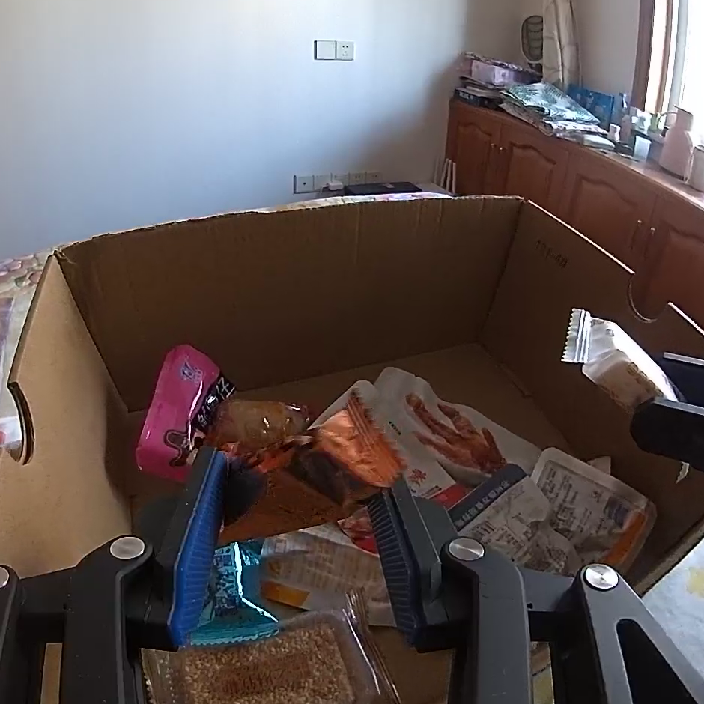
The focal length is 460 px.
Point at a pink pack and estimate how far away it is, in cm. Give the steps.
Pixel: (180, 414)
Endpoints: (150, 399), (207, 431)
Apparent size = sqrt((207 - 150)**2 + (431 - 399)**2) = 65 px
Actual size ~ 3.2 cm
Distance = focal length * actual size / apparent size = 460 * 3.2 / 65 = 22.6 cm
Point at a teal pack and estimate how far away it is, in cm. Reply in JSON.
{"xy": [237, 591], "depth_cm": 16.0}
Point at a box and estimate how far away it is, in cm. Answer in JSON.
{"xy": [269, 290], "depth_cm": 24.7}
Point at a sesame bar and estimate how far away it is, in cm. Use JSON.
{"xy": [266, 672], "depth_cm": 14.0}
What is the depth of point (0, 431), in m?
0.372
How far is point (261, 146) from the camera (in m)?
1.623
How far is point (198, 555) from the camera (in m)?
0.079
